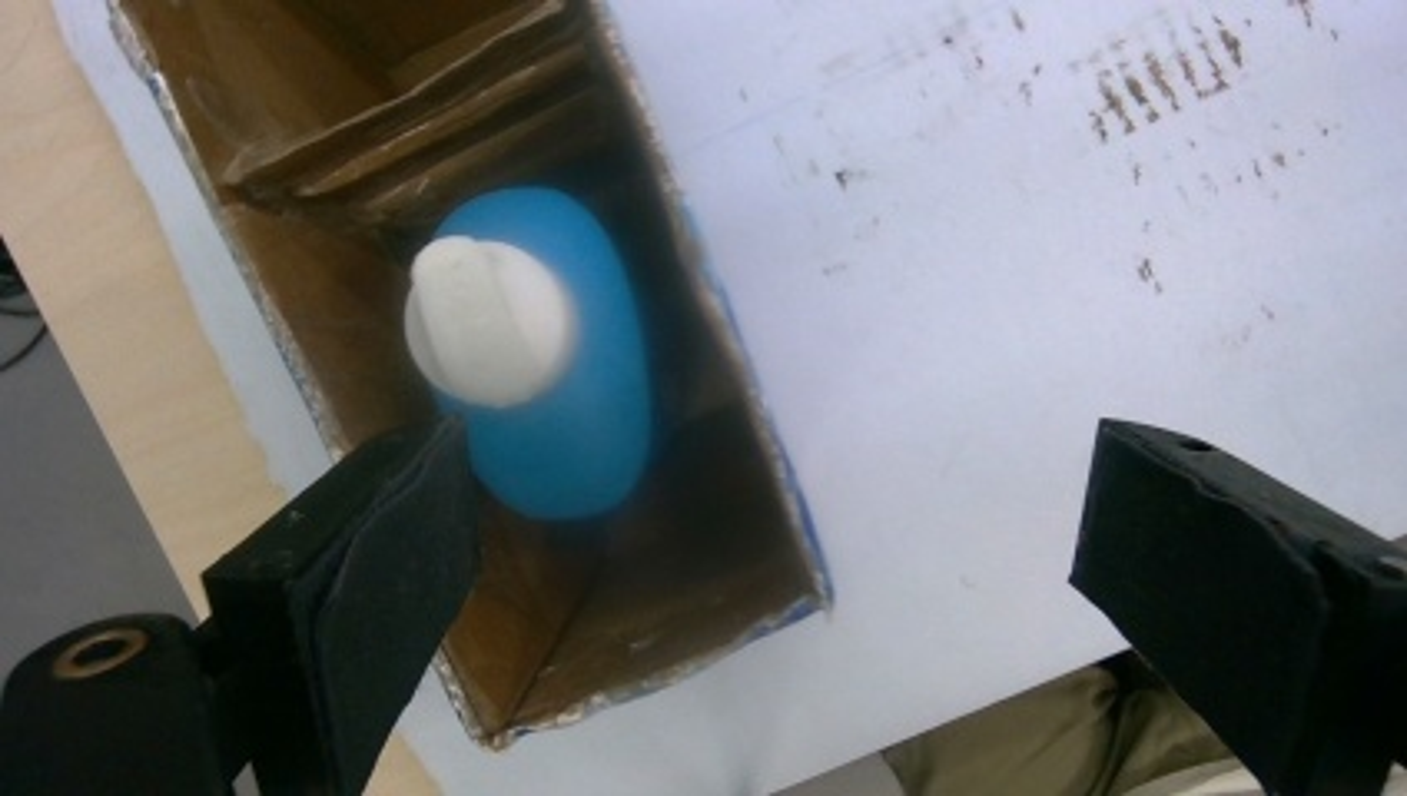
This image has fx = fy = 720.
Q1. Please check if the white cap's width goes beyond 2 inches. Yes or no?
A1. No.

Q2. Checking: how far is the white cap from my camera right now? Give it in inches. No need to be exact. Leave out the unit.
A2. 6

